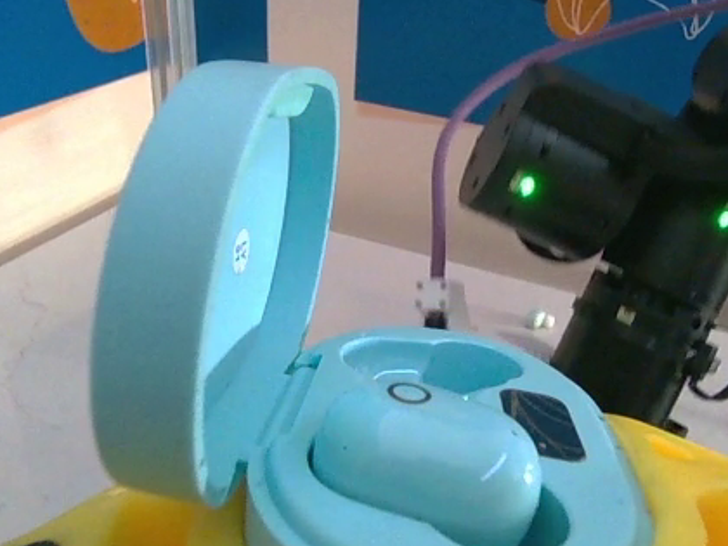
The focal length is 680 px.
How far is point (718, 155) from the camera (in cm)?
25.8
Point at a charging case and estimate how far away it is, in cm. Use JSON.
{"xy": [184, 302], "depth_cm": 4.6}
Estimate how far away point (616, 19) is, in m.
0.640
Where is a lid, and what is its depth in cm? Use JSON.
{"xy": [226, 195], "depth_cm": 4.6}
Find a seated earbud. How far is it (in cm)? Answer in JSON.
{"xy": [411, 449], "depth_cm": 5.9}
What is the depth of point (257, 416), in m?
0.073
